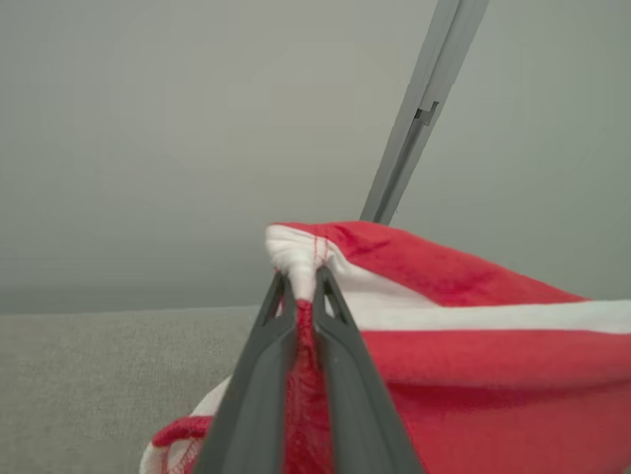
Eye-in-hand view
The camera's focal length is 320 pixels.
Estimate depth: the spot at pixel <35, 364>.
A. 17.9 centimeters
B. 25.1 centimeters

A

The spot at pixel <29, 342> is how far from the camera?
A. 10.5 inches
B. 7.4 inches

B

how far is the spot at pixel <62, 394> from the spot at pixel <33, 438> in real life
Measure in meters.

0.024 meters.

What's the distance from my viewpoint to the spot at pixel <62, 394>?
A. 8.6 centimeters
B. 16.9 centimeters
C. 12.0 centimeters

B

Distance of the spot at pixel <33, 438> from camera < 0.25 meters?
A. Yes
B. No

A

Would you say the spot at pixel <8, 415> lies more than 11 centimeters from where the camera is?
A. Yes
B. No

A

